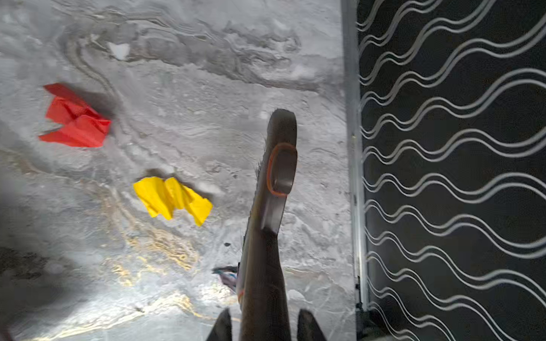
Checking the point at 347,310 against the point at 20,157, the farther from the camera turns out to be the point at 347,310.
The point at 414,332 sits 34.0 cm from the camera.
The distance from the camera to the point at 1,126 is 24.8 cm.
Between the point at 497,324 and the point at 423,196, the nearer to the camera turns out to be the point at 497,324.
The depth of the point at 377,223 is 40.6 cm.
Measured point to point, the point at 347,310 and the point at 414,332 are 8.8 cm apart.
